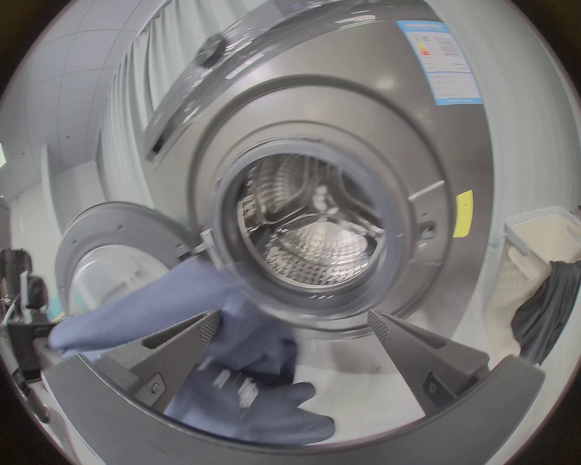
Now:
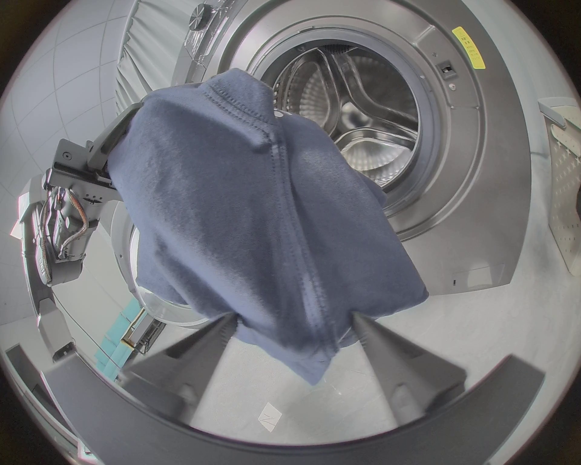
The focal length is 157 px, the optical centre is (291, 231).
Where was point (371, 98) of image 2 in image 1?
[346, 190]
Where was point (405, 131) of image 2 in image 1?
[367, 224]
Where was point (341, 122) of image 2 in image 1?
[311, 201]
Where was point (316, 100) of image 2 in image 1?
[295, 172]
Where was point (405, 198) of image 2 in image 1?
[347, 313]
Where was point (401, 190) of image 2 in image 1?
[345, 307]
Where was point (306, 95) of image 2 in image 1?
[288, 163]
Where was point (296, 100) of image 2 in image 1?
[276, 164]
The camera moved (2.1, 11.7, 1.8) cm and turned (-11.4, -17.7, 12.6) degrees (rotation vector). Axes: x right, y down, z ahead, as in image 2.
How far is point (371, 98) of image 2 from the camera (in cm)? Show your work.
In image 1: (346, 190)
Lens distortion: too large to triangulate
Estimated depth: about 31.7 cm
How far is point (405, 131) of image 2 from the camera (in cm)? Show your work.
In image 1: (367, 224)
Lens distortion: too large to triangulate
Estimated depth: about 33.6 cm
